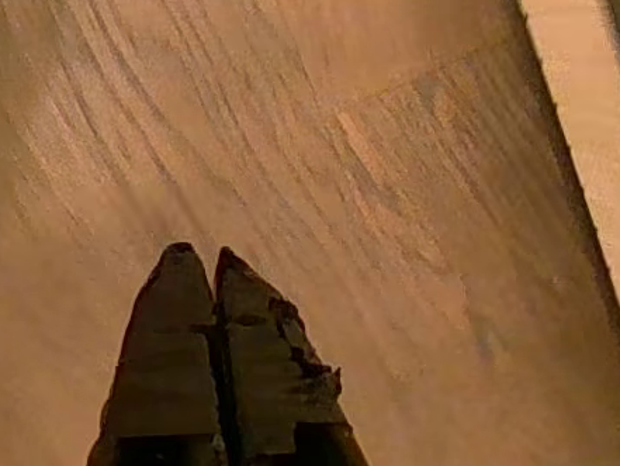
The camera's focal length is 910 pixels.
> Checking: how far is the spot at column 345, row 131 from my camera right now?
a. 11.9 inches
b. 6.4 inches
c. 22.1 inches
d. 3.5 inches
c. 22.1 inches
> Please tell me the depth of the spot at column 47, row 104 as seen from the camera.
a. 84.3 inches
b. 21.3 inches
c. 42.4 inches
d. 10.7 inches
b. 21.3 inches
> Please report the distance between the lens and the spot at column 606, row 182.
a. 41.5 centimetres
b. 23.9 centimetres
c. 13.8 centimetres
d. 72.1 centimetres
a. 41.5 centimetres
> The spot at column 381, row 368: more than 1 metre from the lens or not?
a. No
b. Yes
a. No
